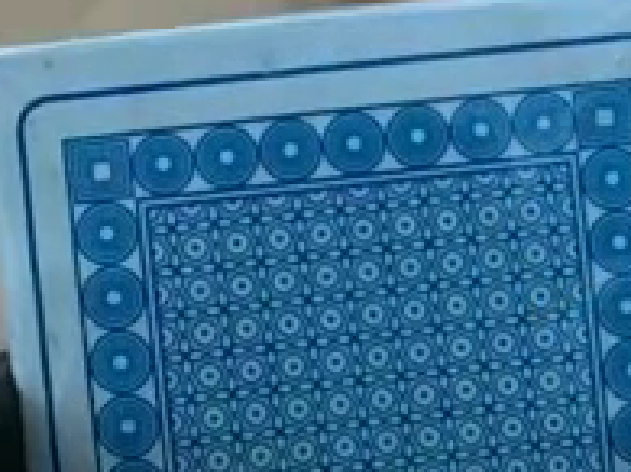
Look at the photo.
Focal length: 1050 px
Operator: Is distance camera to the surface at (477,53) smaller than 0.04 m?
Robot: No.
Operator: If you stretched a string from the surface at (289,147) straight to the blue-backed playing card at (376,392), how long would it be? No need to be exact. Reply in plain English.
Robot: 0.02 m or so.
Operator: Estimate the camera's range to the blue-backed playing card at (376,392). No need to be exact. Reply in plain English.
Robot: 0.09 m.
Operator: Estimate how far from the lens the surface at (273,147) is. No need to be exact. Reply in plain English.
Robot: Estimated at 0.09 m.
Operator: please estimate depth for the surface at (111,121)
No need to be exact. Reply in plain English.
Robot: The depth is 0.09 m.
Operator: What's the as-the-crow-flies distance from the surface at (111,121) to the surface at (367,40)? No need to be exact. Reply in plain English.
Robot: They're about 0.02 m apart.
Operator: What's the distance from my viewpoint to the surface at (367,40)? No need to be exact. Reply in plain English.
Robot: Around 0.09 m.
